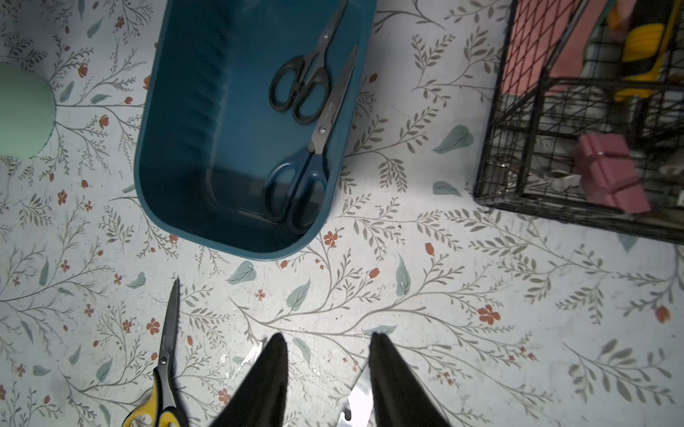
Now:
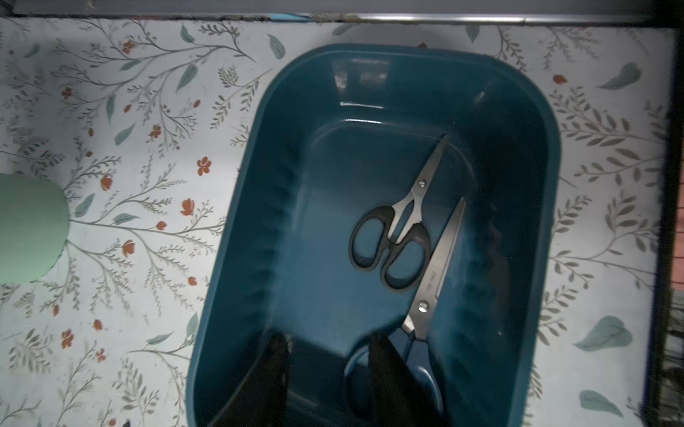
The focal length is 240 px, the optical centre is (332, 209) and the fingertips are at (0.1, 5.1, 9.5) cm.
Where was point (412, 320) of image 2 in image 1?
[313, 141]
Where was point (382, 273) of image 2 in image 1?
[295, 113]
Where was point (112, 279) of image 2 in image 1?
[92, 147]
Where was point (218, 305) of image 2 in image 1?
[152, 130]
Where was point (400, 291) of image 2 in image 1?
[306, 122]
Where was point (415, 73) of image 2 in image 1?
out of view
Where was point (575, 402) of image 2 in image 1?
[429, 190]
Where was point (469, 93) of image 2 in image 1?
out of view
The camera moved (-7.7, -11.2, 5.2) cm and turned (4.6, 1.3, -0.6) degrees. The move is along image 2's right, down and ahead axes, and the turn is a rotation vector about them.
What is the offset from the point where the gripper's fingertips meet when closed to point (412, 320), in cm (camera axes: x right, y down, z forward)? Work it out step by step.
Match in image 1: (313, 141)
Lens distortion: small, but non-square pixels can throw off triangulation
Depth by eye ≈ 17.2 cm
Right of the camera ≈ 5.7 cm
Down from the camera ≈ 7.4 cm
From the fingertips = (right, down, depth) − fingertips = (5.7, 7.4, 17.2) − (0.1, 5.1, 9.5) = (5.6, 2.3, 7.7) cm
Between the fingers? no
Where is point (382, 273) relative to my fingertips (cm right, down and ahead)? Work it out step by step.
Match in image 1: (295, 113)
Lens distortion: small, but non-square pixels can throw off triangulation
Depth by eye ≈ 17.8 cm
Right of the camera ≈ 3.8 cm
Down from the camera ≈ 4.4 cm
From the fingertips = (right, down, depth) − fingertips = (3.8, 4.4, 17.8) − (0.1, 5.1, 9.5) = (3.7, -0.7, 8.3) cm
Between the fingers? no
